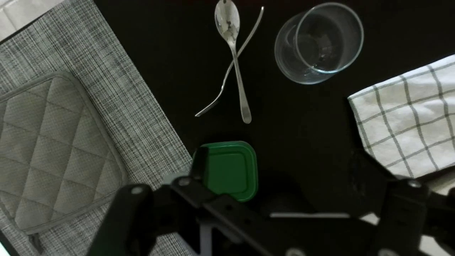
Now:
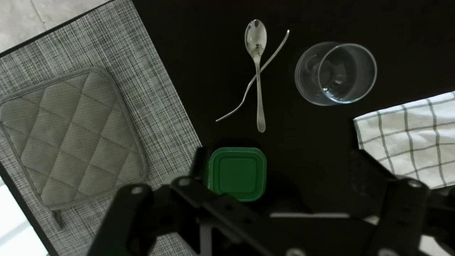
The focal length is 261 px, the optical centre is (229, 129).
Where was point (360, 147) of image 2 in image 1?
[359, 127]
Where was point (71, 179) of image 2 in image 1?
[46, 198]
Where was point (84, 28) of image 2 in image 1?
[42, 31]
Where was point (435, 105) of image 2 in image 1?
[438, 71]
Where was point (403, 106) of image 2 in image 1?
[402, 77]
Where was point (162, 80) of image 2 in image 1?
[133, 78]
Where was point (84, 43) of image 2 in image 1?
[44, 48]
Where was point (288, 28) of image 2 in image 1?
[261, 5]
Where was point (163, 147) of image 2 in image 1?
[142, 152]
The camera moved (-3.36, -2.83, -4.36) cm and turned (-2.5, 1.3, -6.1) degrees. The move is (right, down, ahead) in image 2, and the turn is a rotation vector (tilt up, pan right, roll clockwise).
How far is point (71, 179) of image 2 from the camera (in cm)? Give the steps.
Same point in image 1: (46, 198)
Lens distortion: small
With the camera's turn undone = (46, 198) rotated by (2.5, -1.3, 6.1) degrees = (33, 167)
Parallax in x = 33 - 71 = -38 px
Pixels from centre = 33 - 229 = -196 px
Depth = (focal length × move right - pixels from centre × move ahead) / parallax = (261 × (-3.36) - (-196) × (-4.36)) / (-38) = (-876.96 - 854.56) / (-38) = -1731.52 / (-38) = 45.6 cm
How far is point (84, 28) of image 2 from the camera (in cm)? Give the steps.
Same point in image 1: (42, 31)
Lens distortion: small
With the camera's turn undone = (42, 31) rotated by (2.5, -1.3, 6.1) degrees = (42, -4)
Parallax in x = 42 - 84 = -42 px
Pixels from centre = 42 - 229 = -187 px
Depth = (focal length × move right - pixels from centre × move ahead) / parallax = (261 × (-3.36) - (-187) × (-4.36)) / (-42) = (-876.96 - 815.32) / (-42) = -1692.28 / (-42) = 40.3 cm
